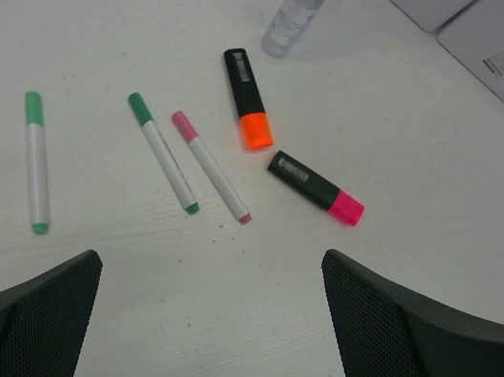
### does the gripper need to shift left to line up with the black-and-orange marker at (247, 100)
No

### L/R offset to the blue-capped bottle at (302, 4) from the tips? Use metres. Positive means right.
0.075

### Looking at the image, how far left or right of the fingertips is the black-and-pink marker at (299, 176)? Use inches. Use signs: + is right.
3.1

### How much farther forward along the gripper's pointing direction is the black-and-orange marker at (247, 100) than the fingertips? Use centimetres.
24.3

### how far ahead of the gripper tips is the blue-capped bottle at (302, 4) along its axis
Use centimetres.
26.8

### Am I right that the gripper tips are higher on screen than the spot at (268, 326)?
Yes

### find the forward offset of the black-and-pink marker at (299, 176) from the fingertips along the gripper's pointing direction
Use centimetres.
18.8

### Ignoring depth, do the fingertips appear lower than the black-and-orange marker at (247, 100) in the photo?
Yes

